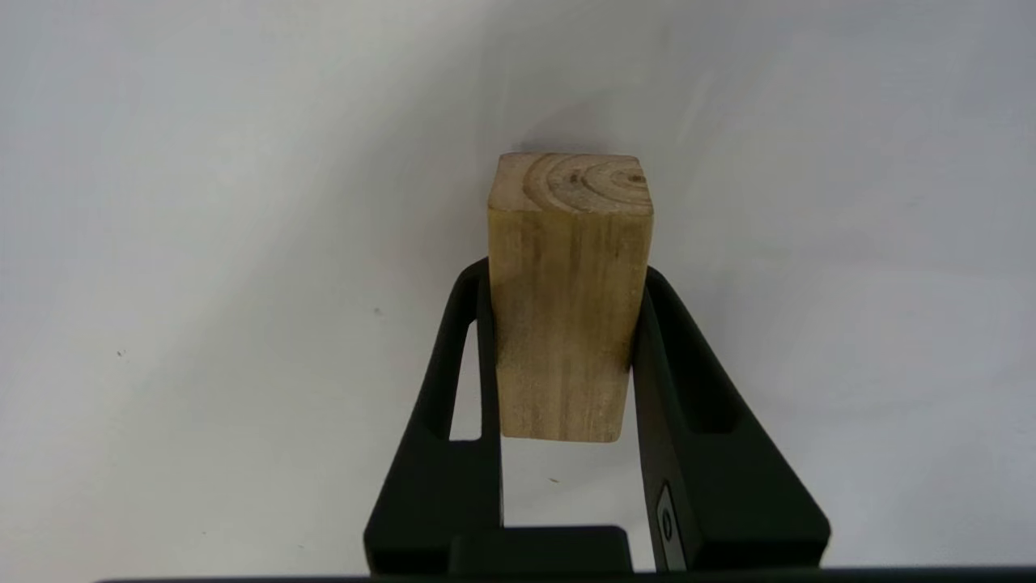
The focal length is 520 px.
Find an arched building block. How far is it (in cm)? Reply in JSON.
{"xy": [566, 307], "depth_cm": 10.1}
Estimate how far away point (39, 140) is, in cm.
13.0
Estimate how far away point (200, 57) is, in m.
0.12
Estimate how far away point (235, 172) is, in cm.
13.0
